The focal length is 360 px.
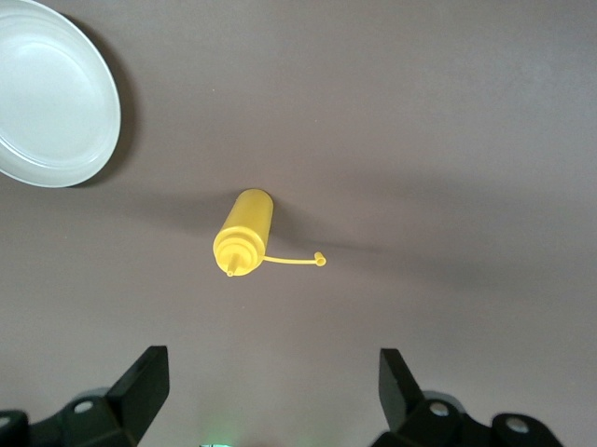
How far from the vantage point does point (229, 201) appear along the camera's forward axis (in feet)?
1.505

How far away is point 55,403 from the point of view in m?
0.596

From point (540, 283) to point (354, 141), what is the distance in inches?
12.76

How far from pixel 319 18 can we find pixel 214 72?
5.07 inches

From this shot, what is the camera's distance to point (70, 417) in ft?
0.332

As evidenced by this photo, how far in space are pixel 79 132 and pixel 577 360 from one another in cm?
75.1

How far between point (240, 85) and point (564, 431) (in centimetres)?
72.4

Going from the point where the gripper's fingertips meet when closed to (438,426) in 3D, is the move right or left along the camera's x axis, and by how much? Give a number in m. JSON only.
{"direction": "right", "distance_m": 0.048}

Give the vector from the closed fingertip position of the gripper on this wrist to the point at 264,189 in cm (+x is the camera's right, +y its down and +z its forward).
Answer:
(-3.5, -10.4, 28.8)

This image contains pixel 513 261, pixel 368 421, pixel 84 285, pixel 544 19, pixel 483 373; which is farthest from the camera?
pixel 368 421

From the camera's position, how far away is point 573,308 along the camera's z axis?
50.0cm

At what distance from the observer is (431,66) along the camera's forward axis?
394mm

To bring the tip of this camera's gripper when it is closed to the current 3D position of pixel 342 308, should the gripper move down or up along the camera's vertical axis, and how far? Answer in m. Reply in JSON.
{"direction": "down", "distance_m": 0.059}

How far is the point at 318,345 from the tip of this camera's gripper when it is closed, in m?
0.393

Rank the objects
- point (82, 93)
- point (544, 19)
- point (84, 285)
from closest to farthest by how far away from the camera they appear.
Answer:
point (544, 19) < point (82, 93) < point (84, 285)

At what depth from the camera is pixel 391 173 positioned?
1.439 feet

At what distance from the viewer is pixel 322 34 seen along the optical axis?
38.6 cm

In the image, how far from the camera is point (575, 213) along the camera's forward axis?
45.1 centimetres

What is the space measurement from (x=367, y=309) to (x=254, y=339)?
17.2 cm

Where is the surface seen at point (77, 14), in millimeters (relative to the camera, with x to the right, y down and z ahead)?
(-242, -229, 387)

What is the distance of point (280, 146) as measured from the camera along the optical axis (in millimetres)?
431

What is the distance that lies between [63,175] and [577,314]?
707 mm

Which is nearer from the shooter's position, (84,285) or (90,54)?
(90,54)

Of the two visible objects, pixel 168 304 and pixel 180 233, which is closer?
pixel 180 233

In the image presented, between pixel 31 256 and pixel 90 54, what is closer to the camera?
pixel 90 54

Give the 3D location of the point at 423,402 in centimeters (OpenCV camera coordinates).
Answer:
(3.7, 5.4, 10.9)

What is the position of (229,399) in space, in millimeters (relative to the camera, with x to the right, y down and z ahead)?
(-117, 284, 582)
